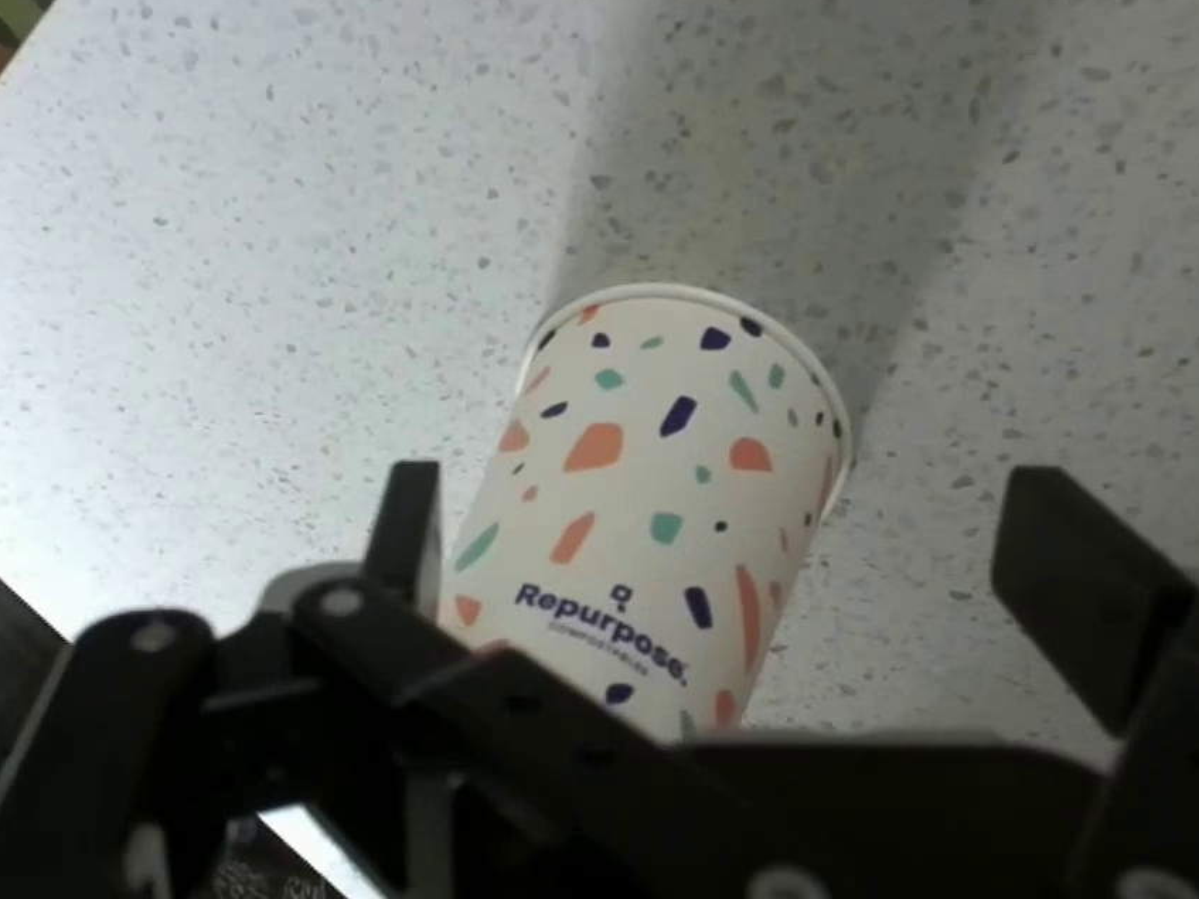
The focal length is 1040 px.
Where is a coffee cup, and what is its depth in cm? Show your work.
Position in the image: (650, 487)
Endpoints: (502, 434), (802, 564)
Size in the image = sqrt((802 - 502)**2 + (564 - 434)**2) = 327 px
Actual size ~ 7.0 cm
Depth = focal length * actual size / size in the image = 1040 * 7.0 / 327 = 22.3 cm
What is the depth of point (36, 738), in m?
0.092
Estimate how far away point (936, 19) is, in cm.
19.6
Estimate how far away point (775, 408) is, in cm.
22.9
